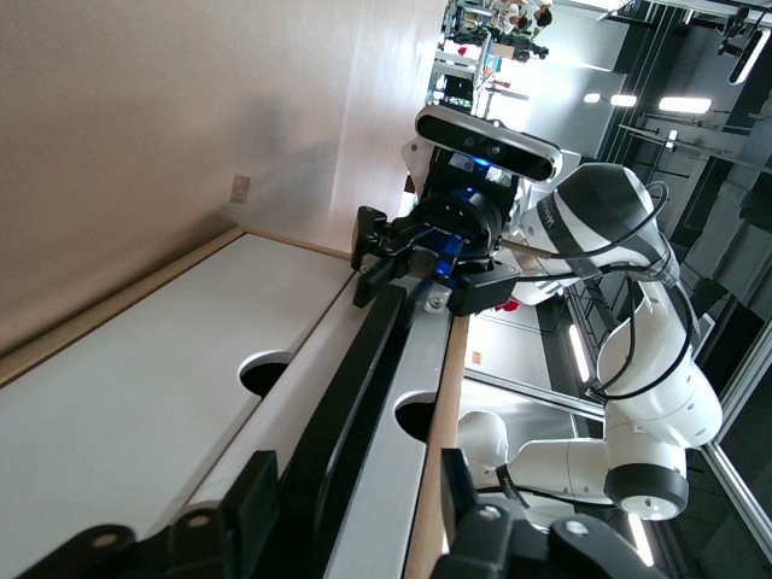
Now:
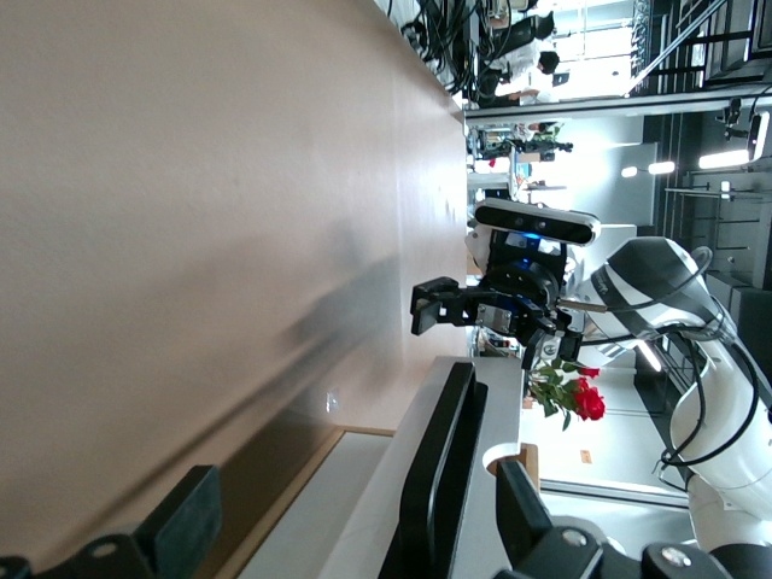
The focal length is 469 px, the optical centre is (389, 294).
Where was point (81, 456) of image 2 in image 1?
out of view
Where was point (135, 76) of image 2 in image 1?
out of view
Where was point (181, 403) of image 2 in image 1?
out of view
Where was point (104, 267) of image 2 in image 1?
out of view
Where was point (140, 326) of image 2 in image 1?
out of view
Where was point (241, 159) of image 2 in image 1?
out of view
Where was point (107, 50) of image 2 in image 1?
out of view
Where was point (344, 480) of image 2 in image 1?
[235, 275]
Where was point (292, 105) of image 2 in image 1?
out of view
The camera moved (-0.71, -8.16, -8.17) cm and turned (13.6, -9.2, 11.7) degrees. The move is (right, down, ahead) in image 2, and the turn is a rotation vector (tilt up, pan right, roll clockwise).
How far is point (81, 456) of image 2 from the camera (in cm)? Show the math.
In image 1: out of view, so can't triangulate
Estimated depth ~ 21.0 cm
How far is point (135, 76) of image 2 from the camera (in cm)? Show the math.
In image 1: out of view, so can't triangulate
Estimated depth ~ 23.6 cm
